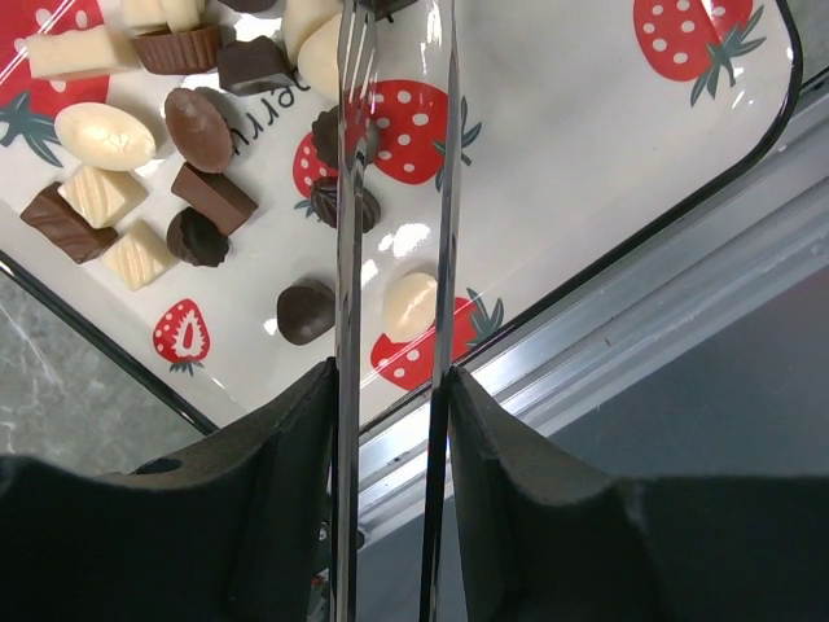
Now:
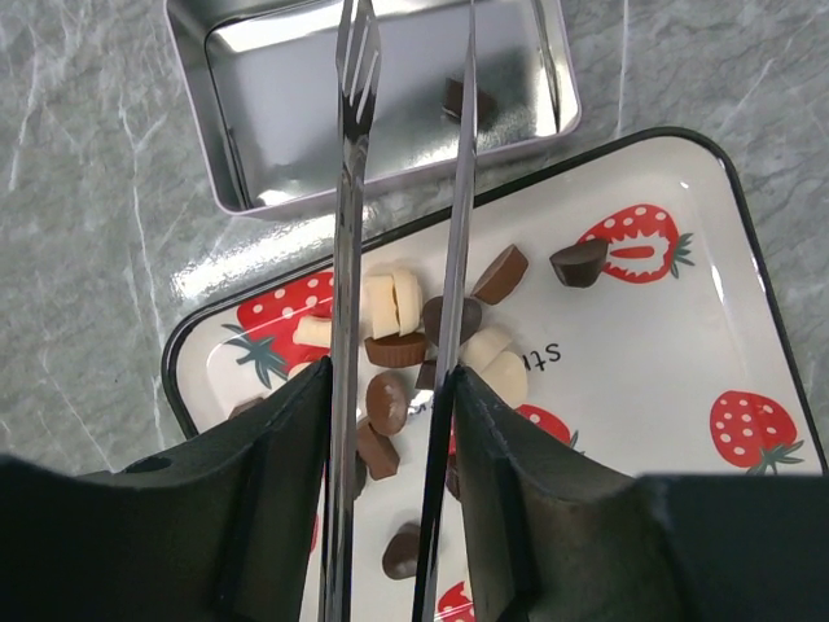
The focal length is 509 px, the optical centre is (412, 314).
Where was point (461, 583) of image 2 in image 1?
[388, 330]
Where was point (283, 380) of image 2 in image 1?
[70, 149]
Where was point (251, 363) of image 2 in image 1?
[20, 139]
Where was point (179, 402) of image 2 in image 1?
out of view
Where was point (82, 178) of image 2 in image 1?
out of view
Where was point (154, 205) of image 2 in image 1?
out of view
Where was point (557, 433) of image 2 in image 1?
[441, 108]
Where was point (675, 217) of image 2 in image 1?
out of view
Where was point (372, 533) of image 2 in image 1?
[266, 305]
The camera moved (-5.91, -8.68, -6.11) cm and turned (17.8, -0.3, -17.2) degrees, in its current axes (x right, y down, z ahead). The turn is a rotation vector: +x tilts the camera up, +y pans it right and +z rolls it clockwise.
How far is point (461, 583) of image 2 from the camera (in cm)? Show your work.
In image 1: (388, 330)
Lens distortion: small
Corrected for the turn = (388, 330) rotated by (-17.8, 0.3, 17.2) degrees = (361, 485)
Parallax in x = 361 - 461 = -100 px
Pixels from centre = 361 - 412 = -51 px
Depth = (focal length · move right - pixels from centre · move ahead) / parallax = (509 · (-5.91) - (-51) · (-6.11)) / (-100) = (-3008.19 - 311.61) / (-100) = -3319.8 / (-100) = 33.2 cm
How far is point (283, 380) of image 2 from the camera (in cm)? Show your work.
In image 1: (70, 149)
Lens distortion: small
Corrected for the turn = (70, 149) rotated by (-17.8, 0.3, 17.2) degrees = (136, 226)
Parallax in y = 226 - 380 = -154 px
Pixels from centre = 226 - 314 = -88 px
Depth = (focal length · move down - pixels from centre · move ahead) / parallax = (509 · (-8.68) - (-88) · (-6.11)) / (-154) = (-4418.12 - 537.68) / (-154) = -4955.8 / (-154) = 32.2 cm
